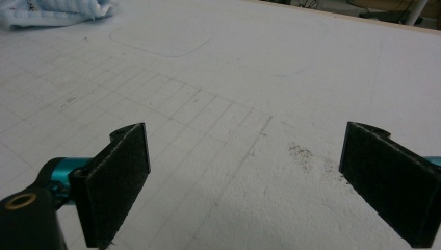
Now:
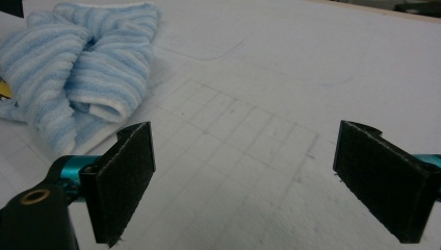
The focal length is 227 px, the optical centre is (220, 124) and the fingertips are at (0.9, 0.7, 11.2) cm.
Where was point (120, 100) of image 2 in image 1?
[88, 94]
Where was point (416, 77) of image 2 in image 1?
[358, 68]
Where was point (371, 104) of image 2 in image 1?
[319, 91]
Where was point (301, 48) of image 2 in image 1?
[261, 45]
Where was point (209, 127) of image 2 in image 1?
[174, 114]
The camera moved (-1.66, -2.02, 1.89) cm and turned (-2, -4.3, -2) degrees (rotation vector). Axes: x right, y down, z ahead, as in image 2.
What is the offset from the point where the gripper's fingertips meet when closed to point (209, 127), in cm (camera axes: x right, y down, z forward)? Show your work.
Same point in image 1: (174, 114)
Lens distortion: small
With the camera's turn undone = (174, 114) rotated by (2, 4.3, 2) degrees = (192, 105)
Shift in y = 105 - 127 = -22 px
Pixels from centre = 105 - 124 = -19 px
Depth = (focal length * move down - pixels from centre * move ahead) / shift = (227 * (-2.02) - (-19) * 1.89) / (-22) = (-458.54 - (-35.91)) / (-22) = -422.63 / (-22) = 19.2 cm
Right of the camera = (x - centre x) * depth / focal length = (209 - 220) * 19.2 / 227 = -0.9 cm
Down from the camera = (y - centre y) * depth / focal length = (127 - 124) * 19.2 / 227 = 0.3 cm
Offset = (right, down, depth) - fingertips = (-0.9, 0.3, 19.2) - (0.9, 0.7, 11.2) = (-1.8, -0.4, 8.0) cm
Would the fingertips close on that exact spot? no
